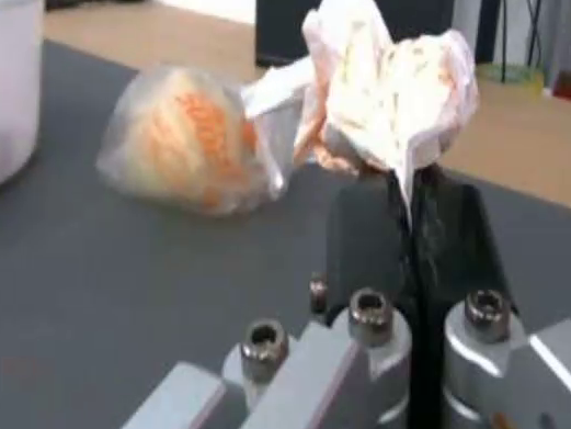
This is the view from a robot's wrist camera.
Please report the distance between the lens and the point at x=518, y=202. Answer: 36.4 cm
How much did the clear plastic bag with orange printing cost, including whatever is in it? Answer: The photo doesn't show a price, so I can't tell what it cost.
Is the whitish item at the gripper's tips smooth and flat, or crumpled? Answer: It is crumpled.
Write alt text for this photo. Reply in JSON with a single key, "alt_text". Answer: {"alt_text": "A robot gripper with black fingers at a dark grey table, with a crumpled whitish item at its tips and a clear plastic bag with orange printing nearby."}
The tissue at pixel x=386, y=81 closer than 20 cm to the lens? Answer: yes
